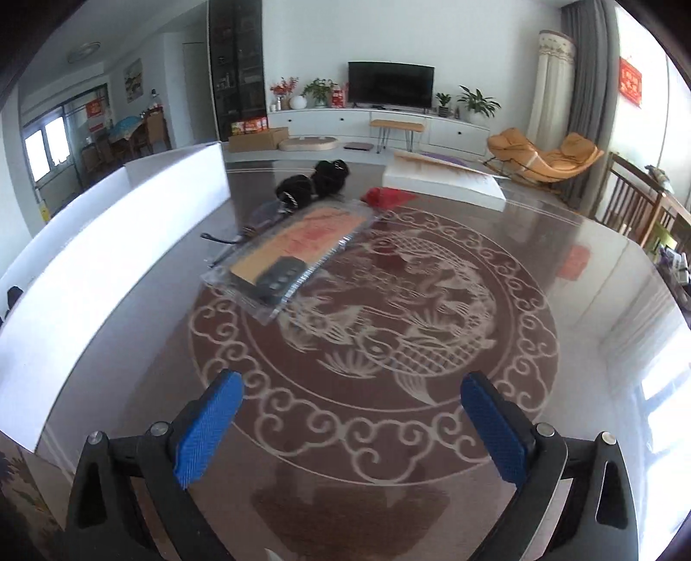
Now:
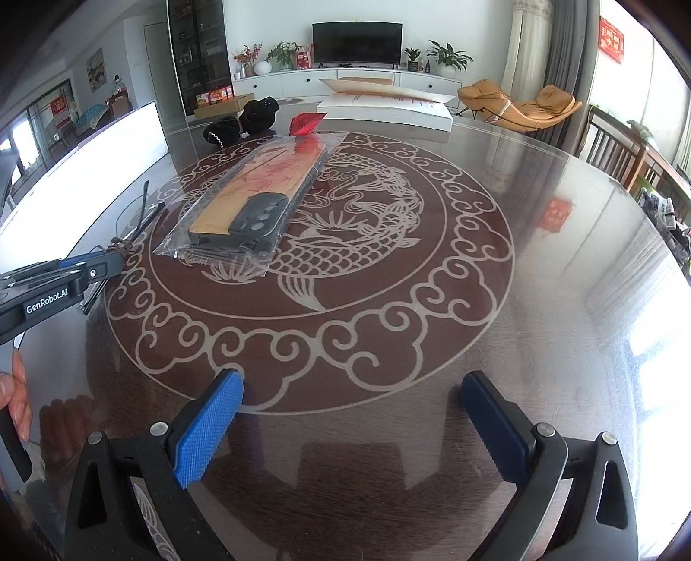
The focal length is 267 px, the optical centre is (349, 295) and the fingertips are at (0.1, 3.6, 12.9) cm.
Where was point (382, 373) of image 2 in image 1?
[477, 449]
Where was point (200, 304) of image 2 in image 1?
[323, 393]
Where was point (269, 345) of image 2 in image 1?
[397, 433]
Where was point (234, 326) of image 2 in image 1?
[363, 416]
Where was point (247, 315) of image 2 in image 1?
[373, 407]
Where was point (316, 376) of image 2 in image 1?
[433, 455]
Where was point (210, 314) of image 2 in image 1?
[337, 404]
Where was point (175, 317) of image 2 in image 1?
[300, 404]
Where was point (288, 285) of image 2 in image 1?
[405, 382]
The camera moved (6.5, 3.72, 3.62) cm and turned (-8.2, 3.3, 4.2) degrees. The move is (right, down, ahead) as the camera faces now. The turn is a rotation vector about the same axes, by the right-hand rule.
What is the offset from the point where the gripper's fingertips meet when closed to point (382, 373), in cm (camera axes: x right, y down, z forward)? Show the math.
Match in image 1: (477, 449)
Lens distortion: too large to triangulate
Estimated depth ≈ 11.6 cm
Right of the camera = (x - centre x) × depth / focal length = (382 - 349) × 11.6 / 267 = 1.4 cm
Down from the camera = (y - centre y) × depth / focal length = (373 - 295) × 11.6 / 267 = 3.4 cm
From the fingertips = (right, down, depth) - fingertips = (1.4, 3.4, 11.6) - (0.1, 3.6, 12.9) = (1.3, -0.2, -1.3) cm
If I closed now, would that point be between the fingertips? yes
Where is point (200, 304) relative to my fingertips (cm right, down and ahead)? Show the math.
Match in image 1: (323, 393)
Lens distortion: too large to triangulate
Estimated depth ≈ 13.9 cm
Right of the camera ≈ -8.8 cm
Down from the camera ≈ 0.5 cm
From the fingertips = (right, down, depth) - fingertips = (-8.8, 0.5, 13.9) - (0.1, 3.6, 12.9) = (-8.9, -3.1, 1.0) cm
If I closed now, would that point be between the fingertips? no
